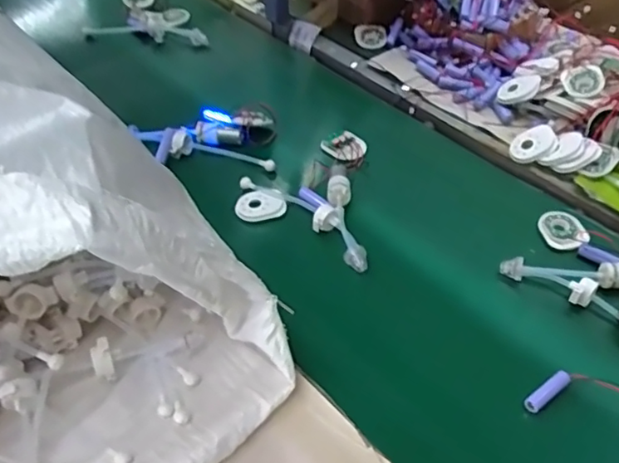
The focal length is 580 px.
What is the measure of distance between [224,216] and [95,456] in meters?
0.31

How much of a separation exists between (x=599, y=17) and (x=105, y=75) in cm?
187.4

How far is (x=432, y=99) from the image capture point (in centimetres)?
86.5

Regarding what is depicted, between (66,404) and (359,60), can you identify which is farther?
(359,60)

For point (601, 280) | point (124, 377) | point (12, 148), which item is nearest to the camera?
point (12, 148)

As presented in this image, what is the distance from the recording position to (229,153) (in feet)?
2.60

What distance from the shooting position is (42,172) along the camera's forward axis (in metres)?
0.43

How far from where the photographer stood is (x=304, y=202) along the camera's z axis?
703 millimetres

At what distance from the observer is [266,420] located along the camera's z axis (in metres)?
0.48

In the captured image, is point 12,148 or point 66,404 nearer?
point 12,148

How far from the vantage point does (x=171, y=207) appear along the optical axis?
0.54 meters

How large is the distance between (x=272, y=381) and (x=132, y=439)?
0.13 meters

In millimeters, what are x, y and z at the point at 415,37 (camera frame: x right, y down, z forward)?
(173, -303, 959)

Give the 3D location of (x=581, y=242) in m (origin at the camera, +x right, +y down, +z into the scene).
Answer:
(0.308, 0.013, 0.636)

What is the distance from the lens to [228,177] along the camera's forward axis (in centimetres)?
76.1

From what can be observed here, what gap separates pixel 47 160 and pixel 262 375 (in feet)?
0.80

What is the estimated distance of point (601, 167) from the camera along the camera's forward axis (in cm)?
70.6

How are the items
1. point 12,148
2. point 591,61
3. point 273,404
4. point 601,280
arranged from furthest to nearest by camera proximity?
point 591,61, point 601,280, point 273,404, point 12,148

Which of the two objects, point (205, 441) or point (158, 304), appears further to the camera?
point (158, 304)

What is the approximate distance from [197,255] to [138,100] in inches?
27.34

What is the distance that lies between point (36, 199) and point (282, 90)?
83.8 cm

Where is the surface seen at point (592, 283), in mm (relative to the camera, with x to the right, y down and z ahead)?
(288, 53, 564)

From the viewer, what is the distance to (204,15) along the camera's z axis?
1.33m
